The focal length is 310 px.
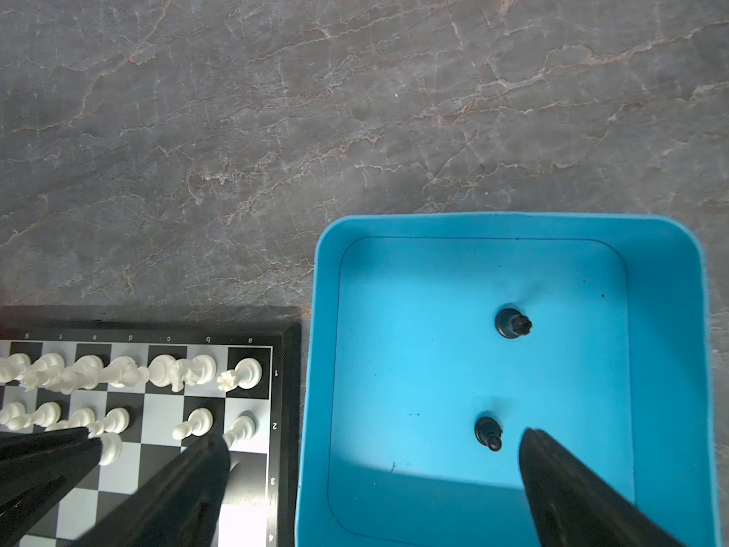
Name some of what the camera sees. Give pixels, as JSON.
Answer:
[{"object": "blue tray", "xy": [503, 224]}]

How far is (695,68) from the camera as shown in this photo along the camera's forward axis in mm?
190

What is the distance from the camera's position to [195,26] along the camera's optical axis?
26.7 cm

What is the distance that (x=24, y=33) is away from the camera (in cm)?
30.4

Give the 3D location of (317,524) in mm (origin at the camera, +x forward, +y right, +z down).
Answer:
(177, -27, 134)

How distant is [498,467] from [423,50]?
0.27 metres

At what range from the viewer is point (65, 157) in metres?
0.28

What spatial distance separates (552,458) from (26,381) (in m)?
0.28

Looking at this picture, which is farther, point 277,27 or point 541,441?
point 277,27

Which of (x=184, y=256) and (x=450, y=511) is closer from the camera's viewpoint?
(x=450, y=511)

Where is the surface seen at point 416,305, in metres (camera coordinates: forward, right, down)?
(0.206, 0.035, 0.020)

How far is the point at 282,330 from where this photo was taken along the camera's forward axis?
0.21 metres

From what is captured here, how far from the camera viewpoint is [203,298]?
0.24 m

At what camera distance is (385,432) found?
20.1 cm

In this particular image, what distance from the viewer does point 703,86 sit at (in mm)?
188

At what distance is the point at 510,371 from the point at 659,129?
0.17 metres

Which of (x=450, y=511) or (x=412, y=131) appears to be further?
(x=412, y=131)
